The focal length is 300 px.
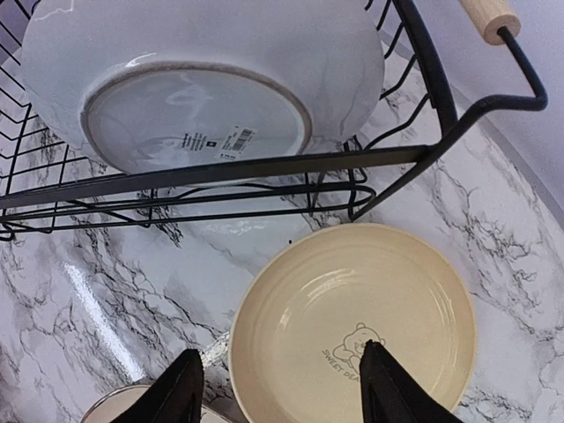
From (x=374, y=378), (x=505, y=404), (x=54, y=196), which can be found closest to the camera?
(x=374, y=378)

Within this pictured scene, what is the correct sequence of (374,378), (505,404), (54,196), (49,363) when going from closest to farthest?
(374,378) < (54,196) < (505,404) < (49,363)

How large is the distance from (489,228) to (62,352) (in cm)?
44.6

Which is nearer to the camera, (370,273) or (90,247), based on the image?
(370,273)

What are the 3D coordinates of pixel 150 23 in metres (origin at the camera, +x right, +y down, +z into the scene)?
(-0.046, -0.068, 0.091)

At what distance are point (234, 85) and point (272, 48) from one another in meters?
0.022

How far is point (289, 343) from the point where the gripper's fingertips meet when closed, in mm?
144

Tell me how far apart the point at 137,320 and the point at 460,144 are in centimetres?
36.0

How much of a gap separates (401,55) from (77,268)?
1.402 ft

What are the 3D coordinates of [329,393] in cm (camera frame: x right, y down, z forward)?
(4.4, 14.9, 21.2)

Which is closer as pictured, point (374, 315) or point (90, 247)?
point (374, 315)

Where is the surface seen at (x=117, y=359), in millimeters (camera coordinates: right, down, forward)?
(-145, 139, 230)

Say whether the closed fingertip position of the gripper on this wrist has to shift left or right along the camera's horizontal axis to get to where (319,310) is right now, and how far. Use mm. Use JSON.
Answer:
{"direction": "right", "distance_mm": 33}

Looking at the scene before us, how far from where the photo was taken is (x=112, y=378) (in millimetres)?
225

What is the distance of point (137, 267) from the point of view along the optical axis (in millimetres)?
255

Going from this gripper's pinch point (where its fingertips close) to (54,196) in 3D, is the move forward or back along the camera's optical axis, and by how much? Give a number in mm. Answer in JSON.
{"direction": "forward", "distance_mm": 24}

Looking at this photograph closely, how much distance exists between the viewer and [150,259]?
10.10 inches

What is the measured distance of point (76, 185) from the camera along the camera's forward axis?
118 millimetres

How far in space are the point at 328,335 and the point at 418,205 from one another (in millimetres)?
140

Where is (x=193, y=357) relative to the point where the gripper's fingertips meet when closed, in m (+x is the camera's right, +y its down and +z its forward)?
(-0.028, -0.005, -0.009)

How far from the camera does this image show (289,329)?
0.229 meters

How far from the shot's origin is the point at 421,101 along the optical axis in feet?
0.877

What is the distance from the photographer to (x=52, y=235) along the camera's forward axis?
0.268 metres

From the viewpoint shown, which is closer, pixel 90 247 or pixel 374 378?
pixel 374 378

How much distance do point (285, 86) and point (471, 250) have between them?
23.4cm

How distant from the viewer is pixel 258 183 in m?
0.270

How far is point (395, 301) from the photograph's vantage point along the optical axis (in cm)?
22.9
